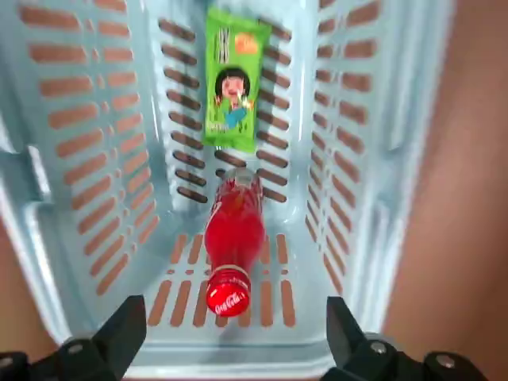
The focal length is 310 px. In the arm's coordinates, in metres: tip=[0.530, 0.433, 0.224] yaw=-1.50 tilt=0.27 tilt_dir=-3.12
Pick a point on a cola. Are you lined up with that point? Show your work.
Cola: at (232, 239)
Going straight down, the gripper lands at: (247, 198)
Error right in the picture: about -0.011 m
Error up in the picture: about -0.012 m
Picture right, in the arm's axes = (cos(yaw), sin(yaw)) = (cos(-1.50), sin(-1.50)) = (0.071, -0.997)
Picture up, in the arm's axes = (-sin(yaw), cos(yaw)) = (0.997, 0.071)
Move = error right * picture right + error up * picture up = -0.011 * (0.071, -0.997) + (-0.012) * (0.997, 0.071) = (-0.013, 0.010) m
New position = tip + move = (0.530, 0.433) + (-0.013, 0.010) = (0.517, 0.443) m
Length of the move = sqrt((-0.013)^2 + 0.010^2) = 0.016 m
Lined up (within 0.02 m)? 0.016 < 0.02, so yes
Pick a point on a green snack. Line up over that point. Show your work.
Green snack: at (232, 79)
Going straight down, the gripper lands at: (247, 198)
Error right in the picture: about -0.015 m
Error up in the picture: about 0.098 m
Picture right, in the arm's axes = (cos(yaw), sin(yaw)) = (cos(-1.50), sin(-1.50)) = (0.071, -0.997)
Picture up, in the arm's axes = (-sin(yaw), cos(yaw)) = (0.997, 0.071)
Move = error right * picture right + error up * picture up = -0.015 * (0.071, -0.997) + 0.098 * (0.997, 0.071) = (0.097, 0.022) m
New position = tip + move = (0.530, 0.433) + (0.097, 0.022) = (0.627, 0.455) m
Length of the move = sqrt(0.097^2 + 0.022^2) = 0.099 m
Lined up before the move (within 0.02 m)? 0.099 >= 0.02, so no
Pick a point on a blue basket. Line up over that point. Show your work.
Blue basket: at (72, 158)
Going straight down, the gripper lands at: (247, 198)
Error right in the picture: about -0.118 m
Error up in the picture: about 0.052 m
Picture right, in the arm's axes = (cos(yaw), sin(yaw)) = (cos(-1.50), sin(-1.50)) = (0.071, -0.997)
Picture up, in the arm's axes = (-sin(yaw), cos(yaw)) = (0.997, 0.071)
Move = error right * picture right + error up * picture up = -0.118 * (0.071, -0.997) + 0.052 * (0.997, 0.071) = (0.043, 0.121) m
New position = tip + move = (0.530, 0.433) + (0.043, 0.121) = (0.573, 0.554) m
Length of the move = sqrt(0.043^2 + 0.121^2) = 0.128 m
Lined up before the move (within 0.02 m)? 0.128 >= 0.02, so no
